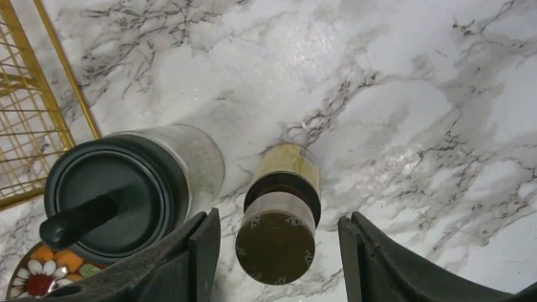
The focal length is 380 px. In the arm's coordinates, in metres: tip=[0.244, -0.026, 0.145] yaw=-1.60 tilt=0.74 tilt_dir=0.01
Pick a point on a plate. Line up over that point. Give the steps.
Plate: at (46, 269)
Spot straight below the gripper: (281, 221)
Offset right in the image ≈ -0.192 m
Offset up in the image ≈ -0.069 m
Image right, in the arm's axes = (cos(yaw), sin(yaw)) = (cos(-1.60), sin(-1.60)) = (-0.029, -1.000)
Image up, in the arm's axes = (-sin(yaw), cos(yaw)) = (1.000, -0.029)
Move = offset right × image right + offset up × image up = -0.192 × (-0.029, -1.000) + (-0.069) × (1.000, -0.029) = (-0.063, 0.194) m
Goal = tip + move = (0.244, -0.026) + (-0.063, 0.194) = (0.181, 0.168) m
Length of the move = √((-0.063)² + 0.194²) = 0.204 m
Lined up already (within 0.02 m)? 0.204 ≥ 0.02, so no
